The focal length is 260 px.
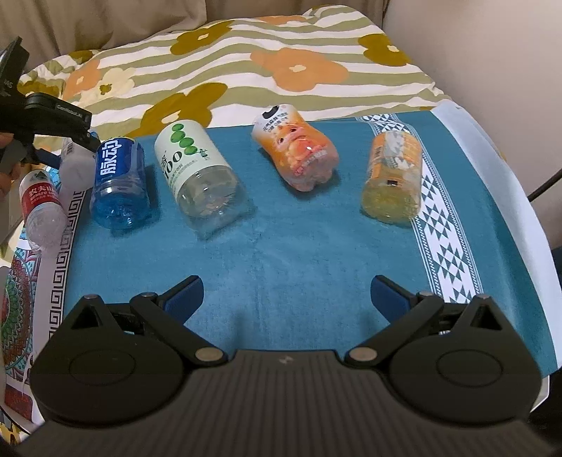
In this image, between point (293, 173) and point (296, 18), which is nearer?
point (293, 173)

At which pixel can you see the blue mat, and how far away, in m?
[281, 253], 0.238 m

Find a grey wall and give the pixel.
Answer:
(491,52)

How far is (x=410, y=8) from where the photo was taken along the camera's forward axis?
783 millimetres

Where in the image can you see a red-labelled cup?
[40,208]

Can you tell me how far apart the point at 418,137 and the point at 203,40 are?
2.938 feet

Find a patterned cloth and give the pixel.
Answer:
[21, 310]

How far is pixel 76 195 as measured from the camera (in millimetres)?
267

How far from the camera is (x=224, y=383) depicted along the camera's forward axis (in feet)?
0.15

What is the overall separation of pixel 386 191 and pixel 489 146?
0.683ft

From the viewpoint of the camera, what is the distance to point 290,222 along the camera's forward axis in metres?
0.25

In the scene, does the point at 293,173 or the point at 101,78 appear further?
the point at 101,78

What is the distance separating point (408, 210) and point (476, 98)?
781mm

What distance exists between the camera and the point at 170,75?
0.72 metres

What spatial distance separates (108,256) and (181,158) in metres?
0.14

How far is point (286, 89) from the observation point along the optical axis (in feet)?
2.02

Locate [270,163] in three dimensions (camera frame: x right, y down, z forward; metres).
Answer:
(-0.016, -0.059, 0.287)

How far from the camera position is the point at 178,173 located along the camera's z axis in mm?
212

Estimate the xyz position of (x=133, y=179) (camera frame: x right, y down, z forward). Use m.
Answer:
(-0.146, -0.036, 0.221)

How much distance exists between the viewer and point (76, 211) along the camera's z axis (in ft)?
0.84

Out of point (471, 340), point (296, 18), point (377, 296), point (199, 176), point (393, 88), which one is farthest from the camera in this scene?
point (296, 18)
